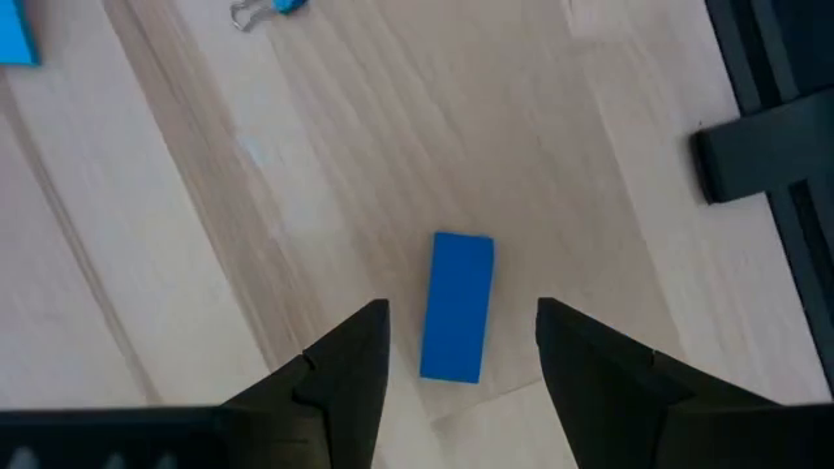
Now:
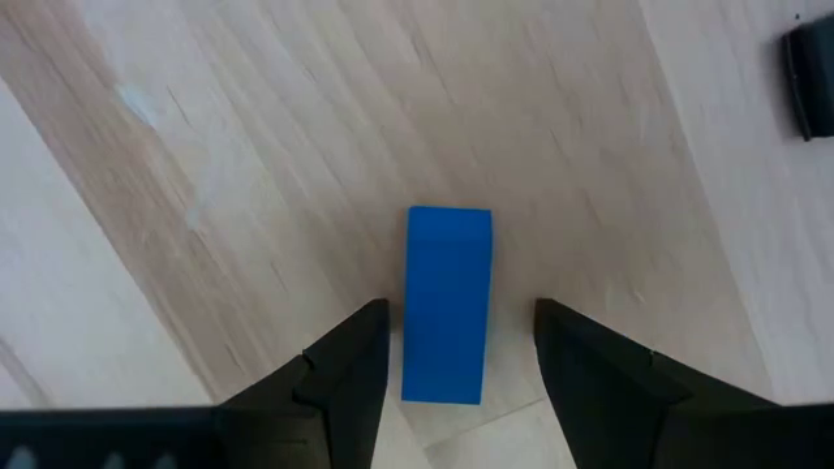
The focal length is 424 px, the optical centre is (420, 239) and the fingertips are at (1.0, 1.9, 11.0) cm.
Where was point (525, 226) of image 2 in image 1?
[517, 250]
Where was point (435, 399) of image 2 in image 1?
[444, 377]
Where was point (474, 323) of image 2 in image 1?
[478, 313]
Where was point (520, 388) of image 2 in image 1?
[509, 373]
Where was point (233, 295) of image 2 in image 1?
[297, 289]
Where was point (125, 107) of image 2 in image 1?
[240, 150]
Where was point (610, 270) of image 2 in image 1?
[575, 283]
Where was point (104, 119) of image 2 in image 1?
[224, 157]
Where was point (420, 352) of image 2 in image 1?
[436, 335]
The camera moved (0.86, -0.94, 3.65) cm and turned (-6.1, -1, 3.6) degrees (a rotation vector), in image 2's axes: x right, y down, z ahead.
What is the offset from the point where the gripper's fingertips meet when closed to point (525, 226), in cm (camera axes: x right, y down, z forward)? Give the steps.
In image 1: (517, 250)
Lens distortion: small
Corrected for the turn = (517, 250) rotated by (6.1, 1, -3.6) degrees = (524, 198)
Parallax in y = 198 - 226 = -28 px
Pixels from centre = 198 - 239 = -41 px
Depth = (focal length * move down - pixels from centre * move ahead) / parallax = (424 * (-0.94) - (-41) * 3.65) / (-28) = (-398.56 - (-149.65)) / (-28) = -248.91 / (-28) = 8.9 cm
Right of the camera = (x - centre x) * depth / focal length = (525 - 420) * 8.9 / 424 = 2.2 cm
Down from the camera = (y - centre y) * depth / focal length = (226 - 239) * 8.9 / 424 = -0.3 cm
Offset = (right, down, depth) - fingertips = (2.2, -0.3, 8.9) - (1.0, 1.9, 11.0) = (1.2, -2.2, -2.1) cm
Between the fingers? no
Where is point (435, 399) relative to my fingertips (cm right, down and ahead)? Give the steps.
In image 1: (444, 377)
Lens distortion: small
Corrected for the turn = (444, 377) rotated by (6.1, 1, -3.6) degrees = (458, 327)
Parallax in y = 327 - 399 = -72 px
Pixels from centre = 327 - 239 = 88 px
Depth = (focal length * move down - pixels from centre * move ahead) / parallax = (424 * (-0.94) - 88 * 3.65) / (-72) = (-398.56 - 321.2) / (-72) = -719.76 / (-72) = 10.0 cm
Right of the camera = (x - centre x) * depth / focal length = (435 - 420) * 10.0 / 424 = 0.4 cm
Down from the camera = (y - centre y) * depth / focal length = (399 - 239) * 10.0 / 424 = 3.8 cm
Offset = (right, down, depth) - fingertips = (0.4, 3.8, 10.0) - (1.0, 1.9, 11.0) = (-0.6, 1.9, -1.0) cm
Between the fingers? maybe
